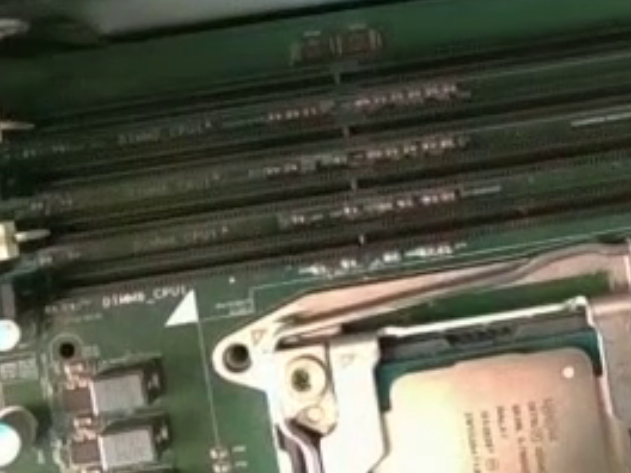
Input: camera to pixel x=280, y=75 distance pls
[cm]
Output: roughly 18.3 cm
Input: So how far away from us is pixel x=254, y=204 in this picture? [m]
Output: roughly 0.185 m
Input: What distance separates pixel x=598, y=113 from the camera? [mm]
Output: roughly 176 mm
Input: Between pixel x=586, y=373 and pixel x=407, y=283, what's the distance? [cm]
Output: roughly 3.8 cm
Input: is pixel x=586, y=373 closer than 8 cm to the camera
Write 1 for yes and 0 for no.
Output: 0
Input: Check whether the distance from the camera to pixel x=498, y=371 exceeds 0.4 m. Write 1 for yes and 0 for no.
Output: 0
